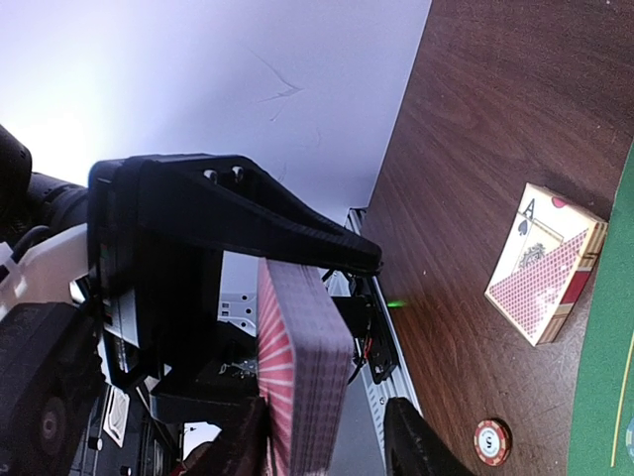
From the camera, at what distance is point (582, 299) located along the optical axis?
166 millimetres

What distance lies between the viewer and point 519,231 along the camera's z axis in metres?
0.206

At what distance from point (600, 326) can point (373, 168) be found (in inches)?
18.28

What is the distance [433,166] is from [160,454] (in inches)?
221.70

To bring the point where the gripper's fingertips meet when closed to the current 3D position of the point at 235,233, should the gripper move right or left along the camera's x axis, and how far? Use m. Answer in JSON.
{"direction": "left", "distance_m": 0.028}

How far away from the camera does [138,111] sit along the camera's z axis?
0.461m

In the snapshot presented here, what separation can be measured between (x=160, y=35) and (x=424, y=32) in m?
0.369

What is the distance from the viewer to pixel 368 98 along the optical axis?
0.485 m

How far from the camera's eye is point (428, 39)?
36.7 centimetres

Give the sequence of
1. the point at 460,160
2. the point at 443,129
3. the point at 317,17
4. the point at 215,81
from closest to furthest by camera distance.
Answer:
the point at 460,160, the point at 443,129, the point at 317,17, the point at 215,81

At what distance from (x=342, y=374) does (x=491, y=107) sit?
285mm

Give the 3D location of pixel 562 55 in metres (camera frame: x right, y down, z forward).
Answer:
(0.175, -0.131, 0.176)

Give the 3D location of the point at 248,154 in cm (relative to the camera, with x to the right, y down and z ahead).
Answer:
(-12.2, -13.5, 53.7)

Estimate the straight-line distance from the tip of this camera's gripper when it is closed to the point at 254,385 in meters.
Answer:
0.051

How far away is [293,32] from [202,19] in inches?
5.21

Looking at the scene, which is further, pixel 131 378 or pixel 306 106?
pixel 306 106

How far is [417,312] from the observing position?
1.227 feet

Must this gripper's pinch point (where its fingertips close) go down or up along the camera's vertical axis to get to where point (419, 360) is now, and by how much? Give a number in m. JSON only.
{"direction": "down", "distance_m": 0.088}

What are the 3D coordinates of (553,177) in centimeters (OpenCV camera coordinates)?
(16.4, -4.1, 19.7)

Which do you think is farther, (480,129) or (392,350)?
(392,350)

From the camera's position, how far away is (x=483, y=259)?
271 millimetres

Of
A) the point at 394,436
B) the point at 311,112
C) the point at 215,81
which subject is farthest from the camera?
the point at 311,112

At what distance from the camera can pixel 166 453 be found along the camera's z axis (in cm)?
409.2

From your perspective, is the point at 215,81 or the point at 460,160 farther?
the point at 215,81

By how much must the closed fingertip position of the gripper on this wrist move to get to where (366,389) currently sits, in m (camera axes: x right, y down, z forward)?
(0.066, 0.182, 0.388)

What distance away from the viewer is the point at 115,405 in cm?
383.3

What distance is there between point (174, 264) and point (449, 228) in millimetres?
277
